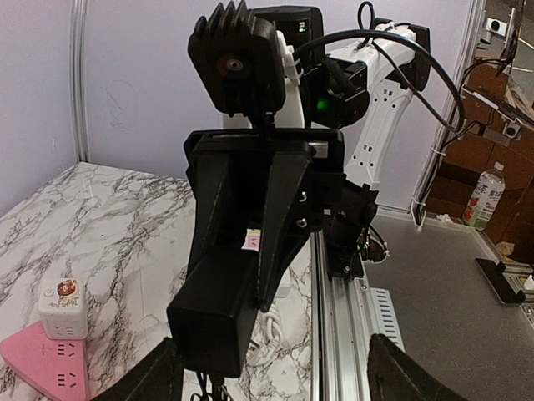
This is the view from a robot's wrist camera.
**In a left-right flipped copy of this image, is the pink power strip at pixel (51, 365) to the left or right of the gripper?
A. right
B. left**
A

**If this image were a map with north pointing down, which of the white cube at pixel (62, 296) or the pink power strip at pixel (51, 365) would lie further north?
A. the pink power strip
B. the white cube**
A

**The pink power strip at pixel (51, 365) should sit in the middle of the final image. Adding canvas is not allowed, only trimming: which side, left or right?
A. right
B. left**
A

